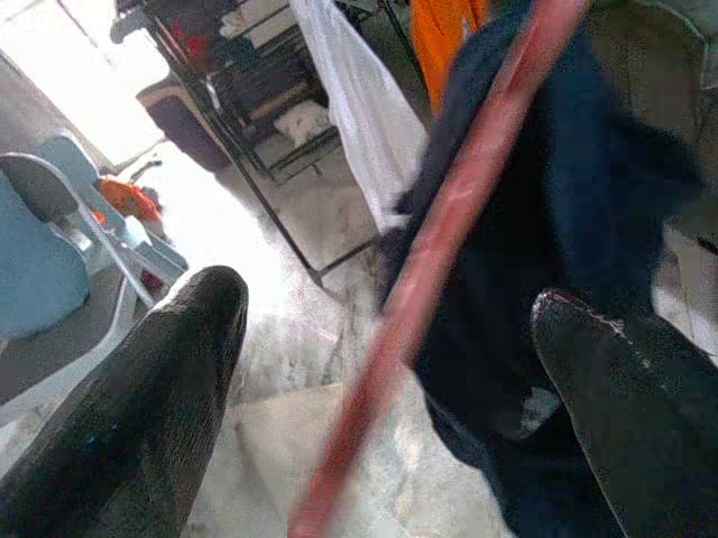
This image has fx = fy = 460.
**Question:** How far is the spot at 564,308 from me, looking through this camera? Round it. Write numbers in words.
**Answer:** Nine centimetres.

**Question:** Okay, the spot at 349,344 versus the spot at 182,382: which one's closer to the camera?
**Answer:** The spot at 182,382.

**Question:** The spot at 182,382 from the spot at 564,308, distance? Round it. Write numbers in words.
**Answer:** Seven centimetres.

